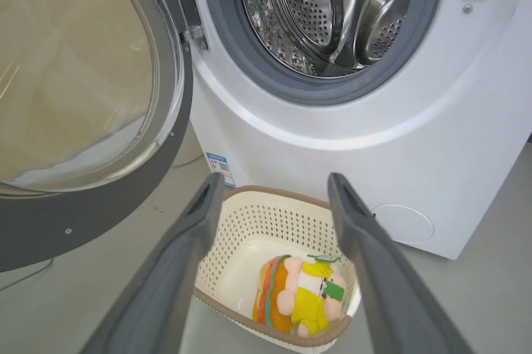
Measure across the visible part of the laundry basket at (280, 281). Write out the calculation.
Real span ≈ 24.5 cm
Endpoints: (260, 336), (311, 198)
Span in pixels = √((311 - 260)² + (336 - 198)²) = 147 px
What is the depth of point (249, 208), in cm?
57.0
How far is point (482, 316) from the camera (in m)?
0.437
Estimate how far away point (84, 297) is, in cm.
57.8
